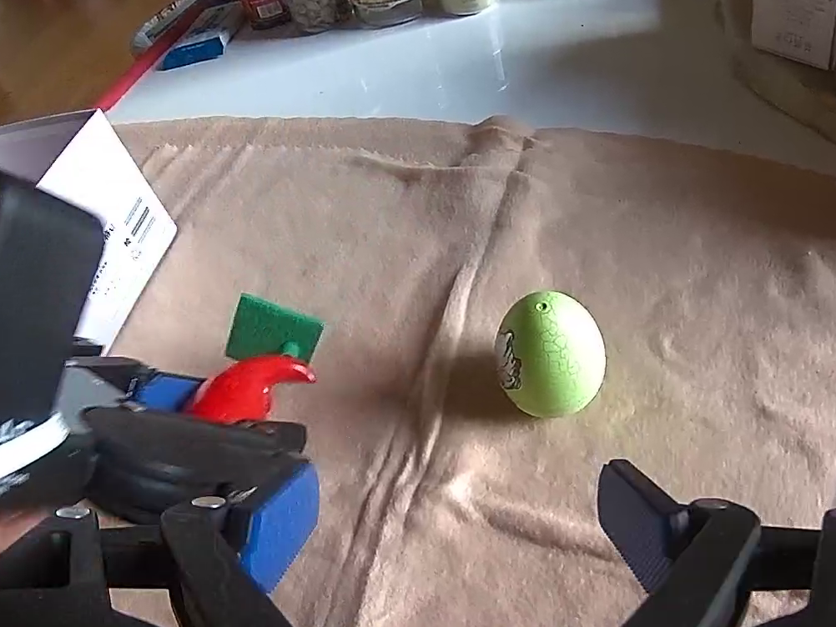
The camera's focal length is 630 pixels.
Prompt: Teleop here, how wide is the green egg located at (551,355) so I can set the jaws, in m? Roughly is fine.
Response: 0.05

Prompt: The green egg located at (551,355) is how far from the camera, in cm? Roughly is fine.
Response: 24

